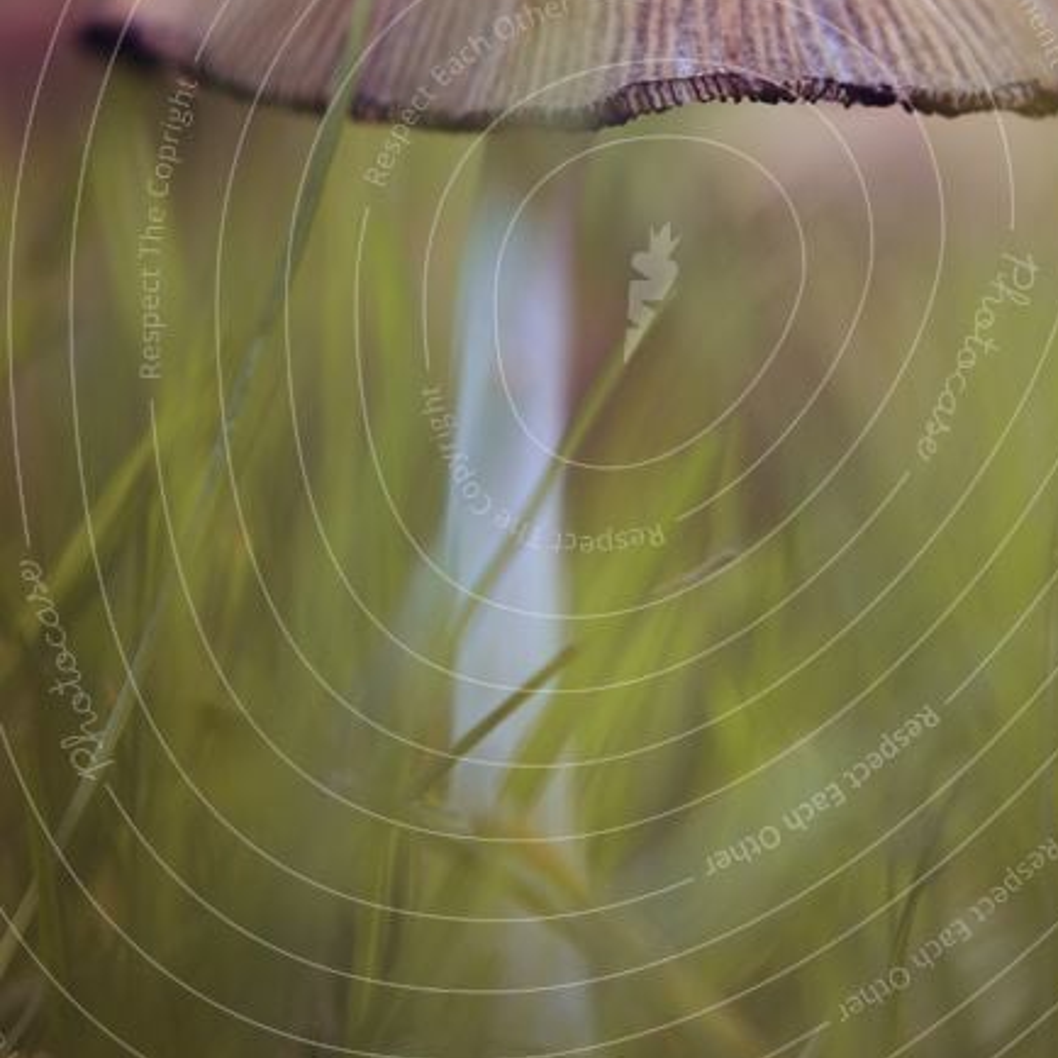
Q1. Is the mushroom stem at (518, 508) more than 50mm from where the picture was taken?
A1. Yes

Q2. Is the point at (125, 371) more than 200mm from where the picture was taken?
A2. No

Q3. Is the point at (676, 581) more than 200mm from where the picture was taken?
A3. No

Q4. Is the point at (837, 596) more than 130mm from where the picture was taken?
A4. No

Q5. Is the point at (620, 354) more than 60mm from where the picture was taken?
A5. Yes

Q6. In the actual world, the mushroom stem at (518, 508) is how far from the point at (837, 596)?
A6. Looks like 13mm.

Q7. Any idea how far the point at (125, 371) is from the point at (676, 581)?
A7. Around 23mm.

